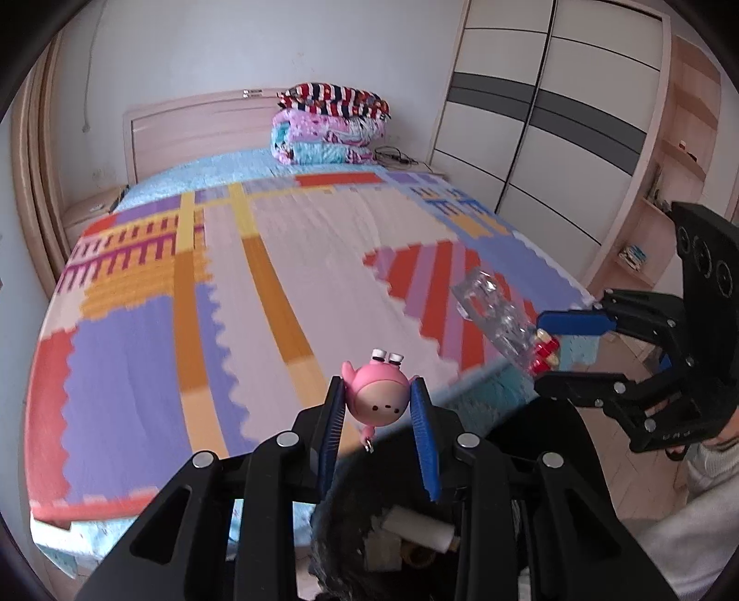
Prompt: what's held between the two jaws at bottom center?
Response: a small pink toy figure

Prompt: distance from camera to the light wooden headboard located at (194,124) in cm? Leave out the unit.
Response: 119.6

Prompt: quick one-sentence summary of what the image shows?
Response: A black gripper holds a small pink toy over a dark bin beside a bed with a colorful patterned cover, while a second gripper on the right holds a clear plastic item with a red end.

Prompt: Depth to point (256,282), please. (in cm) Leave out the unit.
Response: 26.6

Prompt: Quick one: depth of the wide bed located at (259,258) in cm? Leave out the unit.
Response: 29.3

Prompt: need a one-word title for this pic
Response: Bedroom

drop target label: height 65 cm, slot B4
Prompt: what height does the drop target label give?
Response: 65 cm

